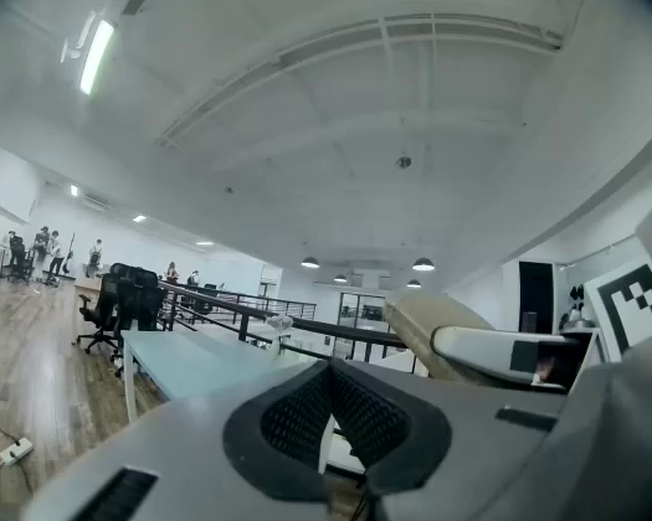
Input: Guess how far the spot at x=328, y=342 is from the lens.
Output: 8.55m.
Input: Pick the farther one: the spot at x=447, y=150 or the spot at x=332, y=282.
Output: The spot at x=332, y=282.
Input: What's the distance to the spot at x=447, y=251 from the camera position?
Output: 5.33m.
